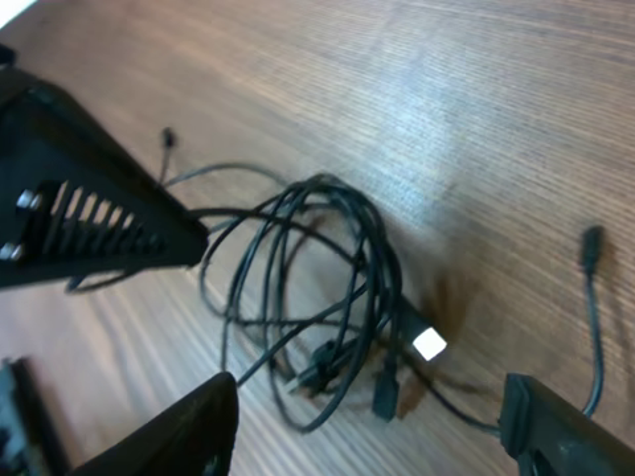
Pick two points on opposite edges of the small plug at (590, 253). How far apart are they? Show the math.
Actual span ~ 2.3 cm
Endpoints: (588, 276), (594, 226)
Apparent span = sqrt((594 - 588)**2 + (276 - 226)**2) = 50 px
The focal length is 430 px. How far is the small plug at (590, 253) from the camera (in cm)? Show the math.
Depth = focal length * actual span / apparent span = 430 * 2.3 / 50 = 19.8 cm
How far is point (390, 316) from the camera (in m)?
0.232
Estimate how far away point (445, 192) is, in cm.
23.7
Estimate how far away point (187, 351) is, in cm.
32.0
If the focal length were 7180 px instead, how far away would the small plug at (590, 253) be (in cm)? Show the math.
Depth = focal length * actual span / apparent span = 7180 * 2.3 / 50 = 330.3 cm
